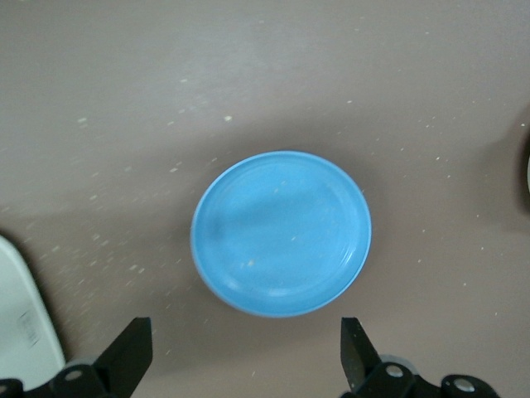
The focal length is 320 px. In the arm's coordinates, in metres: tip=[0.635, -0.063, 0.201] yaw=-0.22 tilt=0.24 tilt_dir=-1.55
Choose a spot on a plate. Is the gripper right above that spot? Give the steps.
Plate: pixel (282, 225)
Going straight down, the gripper lands at: (246, 200)
Offset right in the image ≈ 0.040 m
Offset up in the image ≈ -0.033 m
Image right, in the arm's axes = (cos(yaw), sin(yaw)) = (cos(-0.22), sin(-0.22)) = (0.976, -0.218)
Image up, in the arm's axes = (-sin(yaw), cos(yaw)) = (0.218, 0.976)
Move = offset right · image right + offset up · image up = 0.040 · (0.976, -0.218) + (-0.033) · (0.218, 0.976) = (0.032, -0.041) m
Goal = tip + move = (0.635, -0.063) + (0.032, -0.041) = (0.667, -0.104) m
Length of the move = √(0.032² + (-0.041)²) = 0.052 m
Lined up (within 0.02 m)? 0.052 ≥ 0.02, so no
